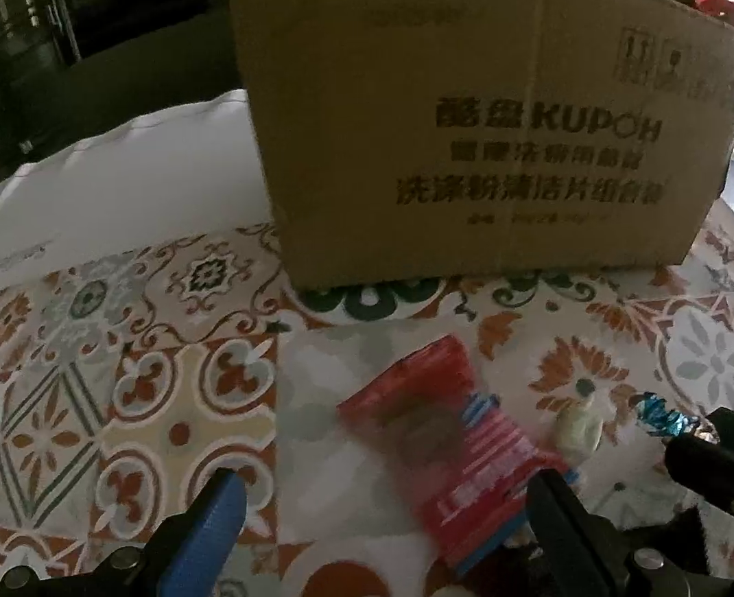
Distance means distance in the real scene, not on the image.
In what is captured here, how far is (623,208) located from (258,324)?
189 millimetres

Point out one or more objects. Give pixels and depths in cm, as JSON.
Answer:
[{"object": "tile-patterned cloth", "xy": [49, 417], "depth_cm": 17.5}]

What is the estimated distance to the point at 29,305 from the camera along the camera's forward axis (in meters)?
0.240

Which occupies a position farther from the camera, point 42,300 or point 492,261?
point 42,300

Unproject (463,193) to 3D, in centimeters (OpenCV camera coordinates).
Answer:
(3.9, -4.5, 16.9)

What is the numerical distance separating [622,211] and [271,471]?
0.652ft

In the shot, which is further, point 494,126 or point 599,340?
point 599,340

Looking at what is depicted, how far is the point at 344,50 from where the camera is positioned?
4.90 inches

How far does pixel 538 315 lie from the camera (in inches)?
7.74

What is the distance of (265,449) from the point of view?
16.0cm

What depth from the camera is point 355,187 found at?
0.542ft

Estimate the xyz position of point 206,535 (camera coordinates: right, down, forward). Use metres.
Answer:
(-0.038, 0.053, 0.081)

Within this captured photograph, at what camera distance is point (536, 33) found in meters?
0.119

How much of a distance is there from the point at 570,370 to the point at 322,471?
11.7 cm

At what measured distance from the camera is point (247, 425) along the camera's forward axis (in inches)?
6.59

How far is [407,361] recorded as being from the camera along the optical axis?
0.543 feet

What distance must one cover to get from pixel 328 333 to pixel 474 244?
80mm

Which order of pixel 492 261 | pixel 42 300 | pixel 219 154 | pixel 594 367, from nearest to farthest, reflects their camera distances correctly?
pixel 594 367
pixel 492 261
pixel 42 300
pixel 219 154
